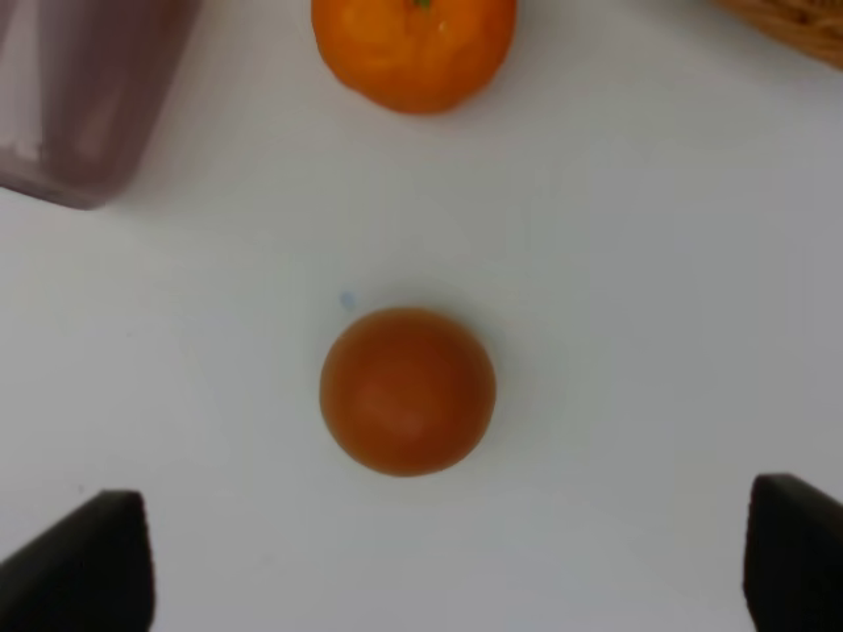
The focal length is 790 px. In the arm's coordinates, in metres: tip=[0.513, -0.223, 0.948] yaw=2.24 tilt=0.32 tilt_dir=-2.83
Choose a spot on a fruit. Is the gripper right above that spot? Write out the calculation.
Fruit: at (406, 390)
Where the gripper would land: (380, 365)
Gap right in the image: about 0.009 m
Gap up in the image: about -0.008 m
Image right, in the arm's axes = (cos(yaw), sin(yaw)) = (cos(2.24), sin(2.24)) = (-0.620, 0.784)
Image up, in the arm's axes = (-sin(yaw), cos(yaw)) = (-0.784, -0.620)
Move = gap right * image right + gap up * image up = 0.009 * (-0.620, 0.784) + (-0.008) * (-0.784, -0.620) = (0.001, 0.012) m
Goal = tip + move = (0.513, -0.223) + (0.001, 0.012) = (0.514, -0.211) m
Distance to move = sqrt(0.001^2 + 0.012^2) = 0.012 m
Lined up (within 0.02 m)? 0.012 < 0.02, so yes
